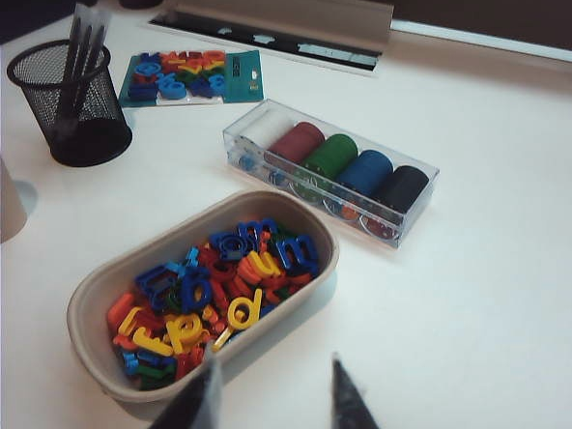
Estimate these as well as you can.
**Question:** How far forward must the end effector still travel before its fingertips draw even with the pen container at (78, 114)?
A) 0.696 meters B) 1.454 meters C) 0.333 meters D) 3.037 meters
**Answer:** C)

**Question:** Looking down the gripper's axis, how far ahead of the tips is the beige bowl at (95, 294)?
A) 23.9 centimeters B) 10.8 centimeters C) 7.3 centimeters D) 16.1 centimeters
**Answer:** D)

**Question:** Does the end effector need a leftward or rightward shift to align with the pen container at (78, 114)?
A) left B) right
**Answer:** A)

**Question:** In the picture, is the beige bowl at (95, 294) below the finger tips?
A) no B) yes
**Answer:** A)

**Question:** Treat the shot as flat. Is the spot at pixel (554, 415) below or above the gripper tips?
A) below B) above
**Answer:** A)

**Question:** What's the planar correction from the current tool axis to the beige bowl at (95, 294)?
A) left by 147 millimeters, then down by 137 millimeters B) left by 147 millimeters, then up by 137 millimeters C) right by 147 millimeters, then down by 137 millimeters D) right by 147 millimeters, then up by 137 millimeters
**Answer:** A)

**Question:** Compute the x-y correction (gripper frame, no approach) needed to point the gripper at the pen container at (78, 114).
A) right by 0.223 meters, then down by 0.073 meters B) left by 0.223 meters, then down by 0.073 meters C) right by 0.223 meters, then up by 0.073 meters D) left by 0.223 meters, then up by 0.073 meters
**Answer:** B)

